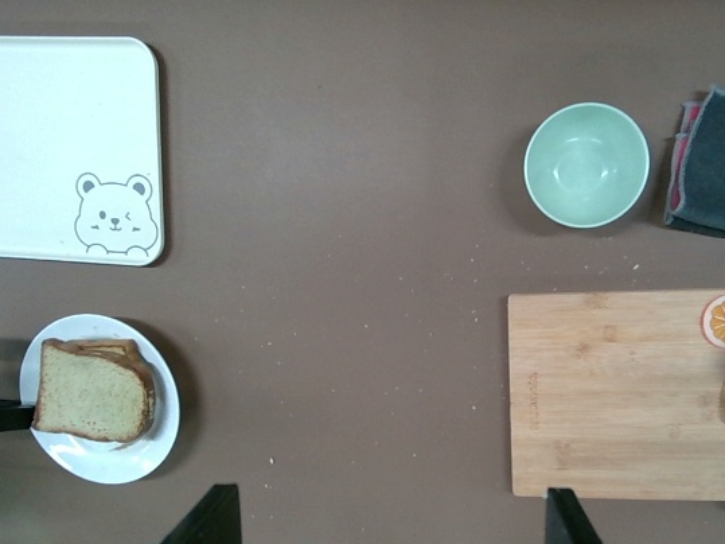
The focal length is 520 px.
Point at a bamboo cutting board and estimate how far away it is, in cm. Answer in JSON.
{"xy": [619, 376], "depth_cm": 57.3}
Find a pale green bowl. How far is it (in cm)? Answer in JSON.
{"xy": [585, 156], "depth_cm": 54.3}
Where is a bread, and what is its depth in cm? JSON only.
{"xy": [96, 389], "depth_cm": 62.3}
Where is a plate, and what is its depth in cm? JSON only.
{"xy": [96, 462], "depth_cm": 68.1}
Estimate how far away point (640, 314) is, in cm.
56.0
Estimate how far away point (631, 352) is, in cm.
56.7
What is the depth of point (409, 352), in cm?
62.0
